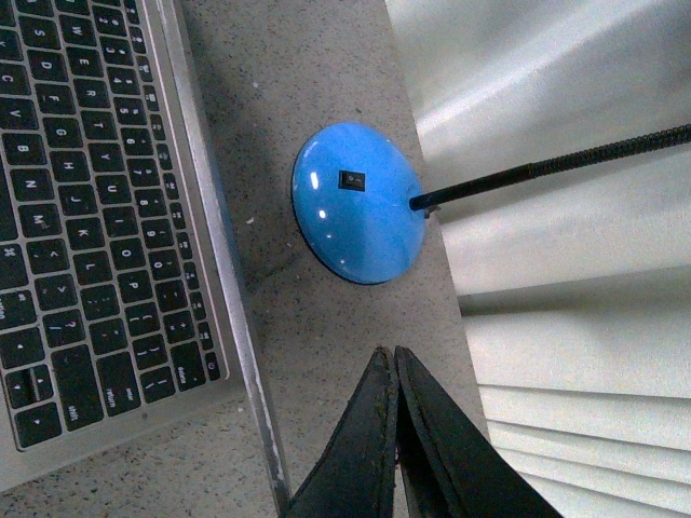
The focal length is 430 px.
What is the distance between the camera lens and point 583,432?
0.351 metres

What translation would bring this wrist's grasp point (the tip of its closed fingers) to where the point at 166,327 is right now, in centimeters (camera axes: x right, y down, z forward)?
(-11.1, 1.4, 14.7)

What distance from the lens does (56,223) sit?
22.2 centimetres

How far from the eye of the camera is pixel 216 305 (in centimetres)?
26.7

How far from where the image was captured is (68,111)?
23.5 centimetres

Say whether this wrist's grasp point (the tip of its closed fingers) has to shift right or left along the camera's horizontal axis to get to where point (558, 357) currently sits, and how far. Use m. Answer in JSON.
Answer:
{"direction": "right", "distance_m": 0.170}

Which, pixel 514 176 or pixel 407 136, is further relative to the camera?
pixel 407 136

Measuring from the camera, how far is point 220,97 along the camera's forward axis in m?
0.305

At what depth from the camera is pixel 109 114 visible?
248 mm

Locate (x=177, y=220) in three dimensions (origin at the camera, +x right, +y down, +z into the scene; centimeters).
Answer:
(-10.3, -2.7, 26.1)

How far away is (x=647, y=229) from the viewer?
29.2 centimetres

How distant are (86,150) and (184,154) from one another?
0.054 metres

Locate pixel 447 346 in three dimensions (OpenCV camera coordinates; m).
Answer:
(0.097, 0.079, 0.411)

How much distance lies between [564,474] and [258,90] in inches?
16.24

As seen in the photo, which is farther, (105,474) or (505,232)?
(505,232)

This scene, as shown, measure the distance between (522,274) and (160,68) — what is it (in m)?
0.325

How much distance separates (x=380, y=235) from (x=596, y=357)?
194 millimetres

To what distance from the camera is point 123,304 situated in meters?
0.236

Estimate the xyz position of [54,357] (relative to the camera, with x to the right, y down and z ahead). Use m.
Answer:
(-0.145, 0.046, 0.211)

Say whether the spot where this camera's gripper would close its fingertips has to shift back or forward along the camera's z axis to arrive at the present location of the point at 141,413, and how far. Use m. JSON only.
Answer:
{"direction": "forward", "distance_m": 0.132}

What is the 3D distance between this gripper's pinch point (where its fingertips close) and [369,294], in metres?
0.261

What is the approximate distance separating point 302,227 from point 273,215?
0.023 meters

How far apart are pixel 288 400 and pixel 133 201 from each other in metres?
0.164

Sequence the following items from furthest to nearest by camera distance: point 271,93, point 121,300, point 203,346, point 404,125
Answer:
point 404,125 > point 271,93 > point 203,346 > point 121,300

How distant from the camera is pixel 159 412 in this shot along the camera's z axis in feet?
0.780

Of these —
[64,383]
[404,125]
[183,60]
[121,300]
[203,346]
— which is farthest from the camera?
[404,125]

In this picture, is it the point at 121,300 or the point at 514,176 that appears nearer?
the point at 121,300
